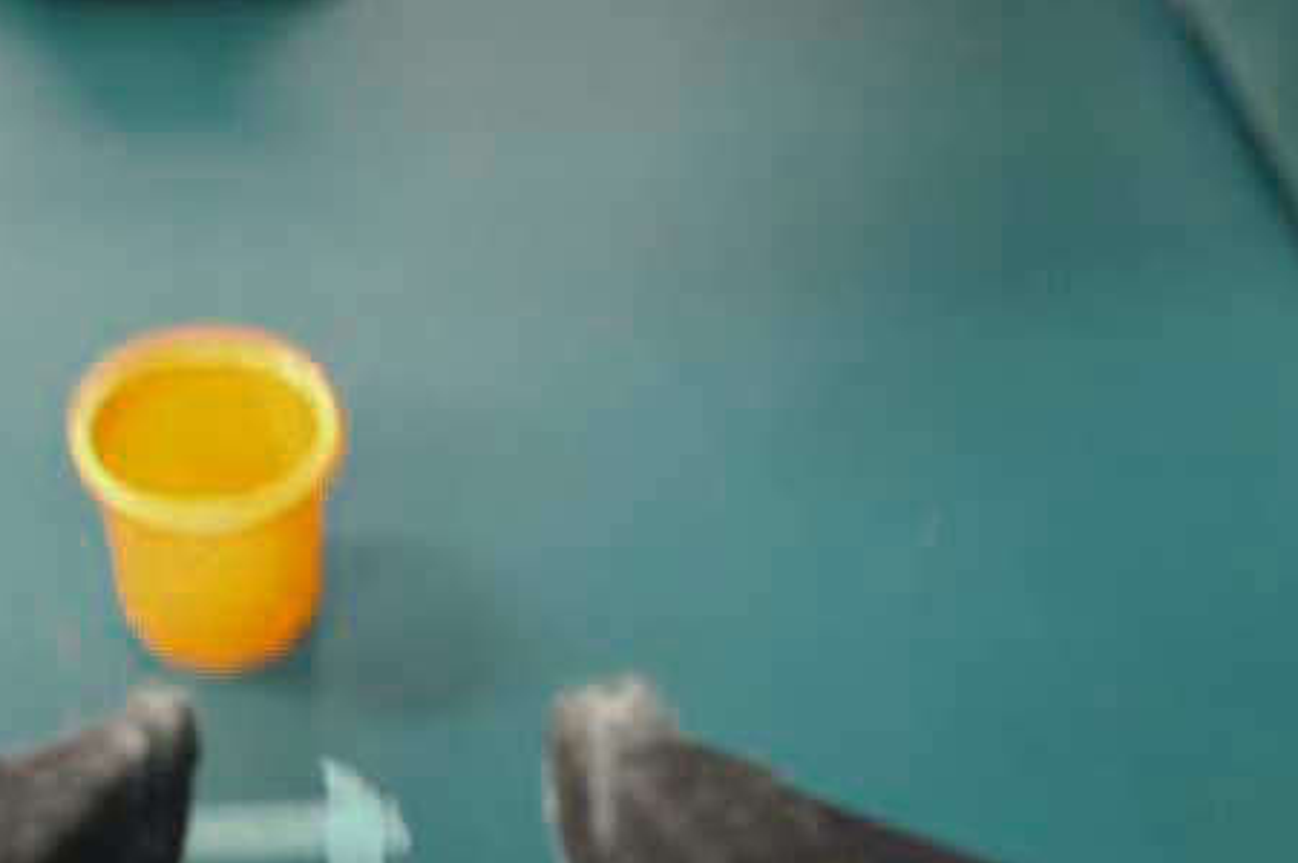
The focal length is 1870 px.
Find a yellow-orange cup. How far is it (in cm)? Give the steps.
Position in the image: (208, 435)
Edge pixels: (108, 529), (341, 453)
Apparent span = sqrt((341 - 108)**2 + (529 - 453)**2) = 245 px
Physical span ~ 5.3 cm
Distance = focal length * physical span / apparent span = 1870 * 5.3 / 245 = 40.5 cm
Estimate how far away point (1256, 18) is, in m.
0.620
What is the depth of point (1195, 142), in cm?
60.9
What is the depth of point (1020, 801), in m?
0.426
